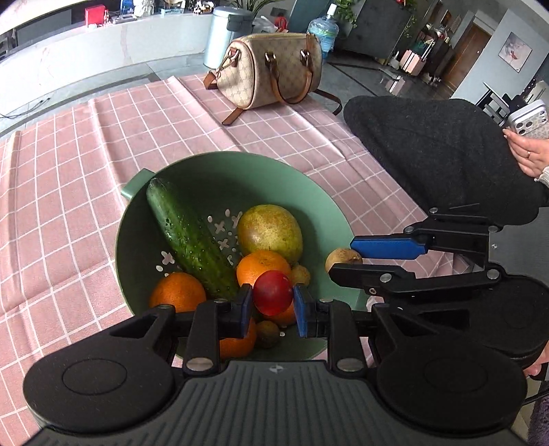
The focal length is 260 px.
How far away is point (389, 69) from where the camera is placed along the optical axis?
276.3 centimetres

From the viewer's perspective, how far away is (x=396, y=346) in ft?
0.205

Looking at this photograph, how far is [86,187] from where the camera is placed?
0.250m

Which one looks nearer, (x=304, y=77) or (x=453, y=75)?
(x=304, y=77)

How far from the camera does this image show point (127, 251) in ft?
0.534

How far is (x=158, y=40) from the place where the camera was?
3.686ft

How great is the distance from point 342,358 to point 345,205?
311mm

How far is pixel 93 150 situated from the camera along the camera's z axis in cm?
28.1

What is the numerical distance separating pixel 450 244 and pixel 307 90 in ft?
1.332

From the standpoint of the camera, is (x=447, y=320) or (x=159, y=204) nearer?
(x=447, y=320)

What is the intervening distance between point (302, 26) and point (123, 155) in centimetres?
247.7

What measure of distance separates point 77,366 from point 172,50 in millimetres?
1788

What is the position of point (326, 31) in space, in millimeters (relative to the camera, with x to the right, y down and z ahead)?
(442, -1717, 1698)

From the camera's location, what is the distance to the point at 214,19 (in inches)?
41.16

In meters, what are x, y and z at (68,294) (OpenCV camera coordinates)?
(-0.204, 0.064, 0.184)

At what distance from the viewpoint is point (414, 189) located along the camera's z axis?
1.338 ft

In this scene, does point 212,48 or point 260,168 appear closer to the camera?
point 260,168

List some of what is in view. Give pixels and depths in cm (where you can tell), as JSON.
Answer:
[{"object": "cucumber", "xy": [189, 237], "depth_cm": 18.7}, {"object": "green colander", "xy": [329, 206], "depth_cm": 23.7}, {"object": "small red fruit", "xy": [273, 292], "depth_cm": 14.4}, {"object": "oranges", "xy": [263, 266]}, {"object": "yellow-green pear", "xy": [270, 232], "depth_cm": 22.1}]
